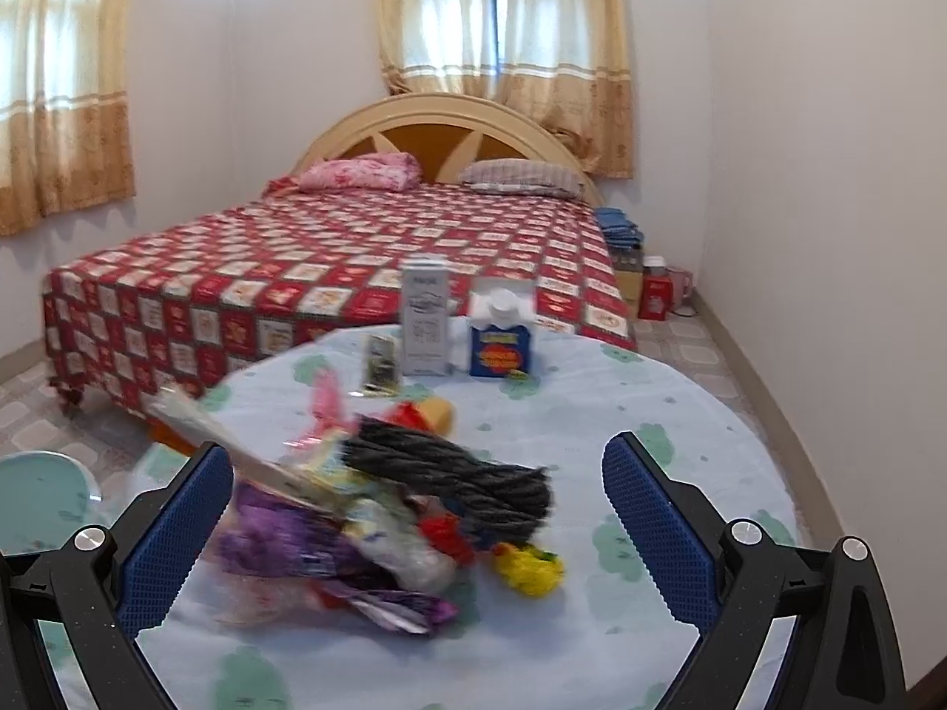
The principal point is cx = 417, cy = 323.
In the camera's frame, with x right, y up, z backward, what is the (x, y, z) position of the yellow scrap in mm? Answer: (71, -159, -247)
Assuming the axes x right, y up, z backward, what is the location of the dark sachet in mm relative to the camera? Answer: (-36, -53, -549)
